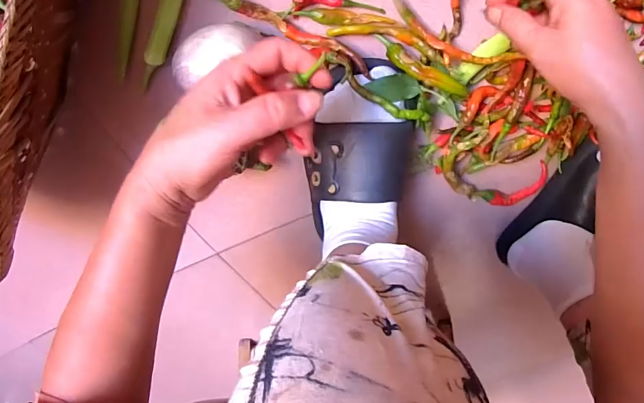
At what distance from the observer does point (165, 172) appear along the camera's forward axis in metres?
0.241

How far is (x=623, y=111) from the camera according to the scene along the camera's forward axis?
0.612ft

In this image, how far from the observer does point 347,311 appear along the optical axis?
197mm

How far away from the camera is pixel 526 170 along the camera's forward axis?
1.467 feet

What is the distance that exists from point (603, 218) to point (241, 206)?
381mm

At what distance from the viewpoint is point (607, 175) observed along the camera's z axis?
0.679ft

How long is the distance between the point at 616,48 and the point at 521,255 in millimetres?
333

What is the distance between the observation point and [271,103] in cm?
23.0

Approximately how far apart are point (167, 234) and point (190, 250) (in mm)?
276

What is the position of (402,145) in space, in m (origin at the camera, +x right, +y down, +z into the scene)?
(0.073, -0.053, 0.385)

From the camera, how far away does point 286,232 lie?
0.529 metres

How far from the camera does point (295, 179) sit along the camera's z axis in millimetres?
467

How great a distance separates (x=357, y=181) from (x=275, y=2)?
0.590 feet

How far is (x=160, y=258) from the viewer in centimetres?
26.6

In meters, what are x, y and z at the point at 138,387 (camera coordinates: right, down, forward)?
(-0.141, 0.131, 0.272)

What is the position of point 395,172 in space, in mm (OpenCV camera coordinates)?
(68, -28, 388)
